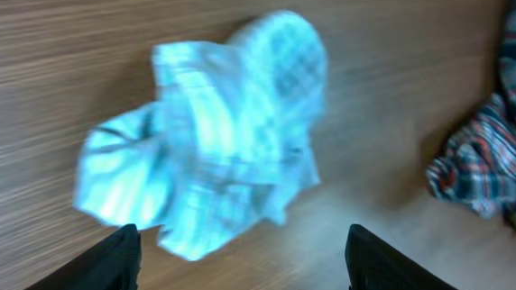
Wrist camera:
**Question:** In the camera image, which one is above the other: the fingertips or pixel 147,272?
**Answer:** the fingertips

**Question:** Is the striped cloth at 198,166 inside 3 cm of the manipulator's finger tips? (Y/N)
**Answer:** N

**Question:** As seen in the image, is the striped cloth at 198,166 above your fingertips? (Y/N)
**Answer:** Y

